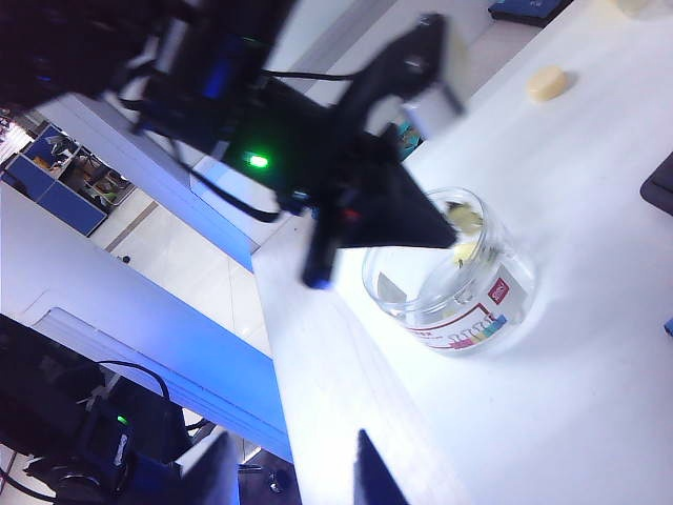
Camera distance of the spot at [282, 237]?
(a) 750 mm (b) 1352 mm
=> (a)
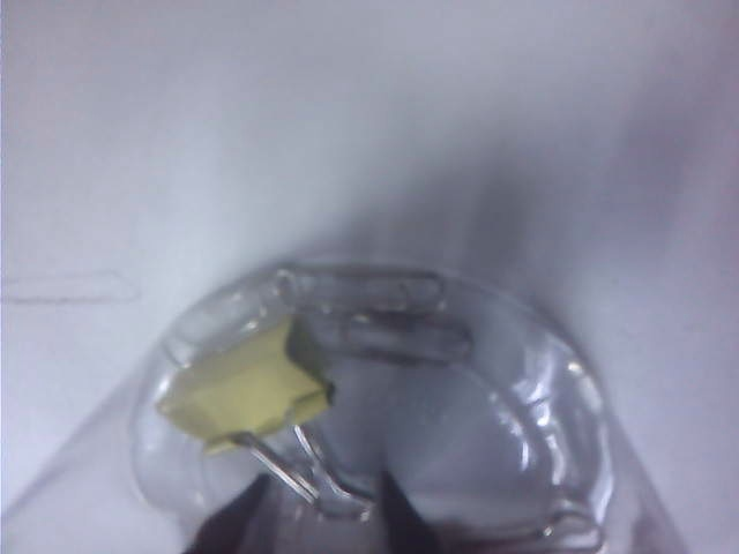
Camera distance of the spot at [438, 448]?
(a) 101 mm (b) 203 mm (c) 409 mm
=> (a)
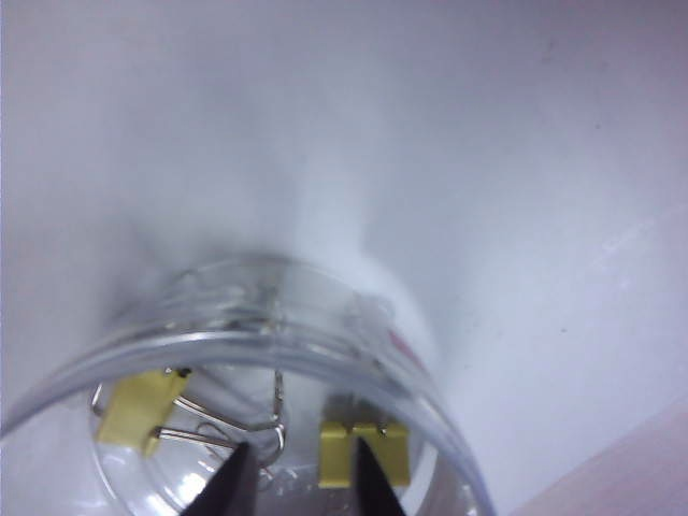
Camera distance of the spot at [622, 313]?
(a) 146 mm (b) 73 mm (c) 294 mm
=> (a)
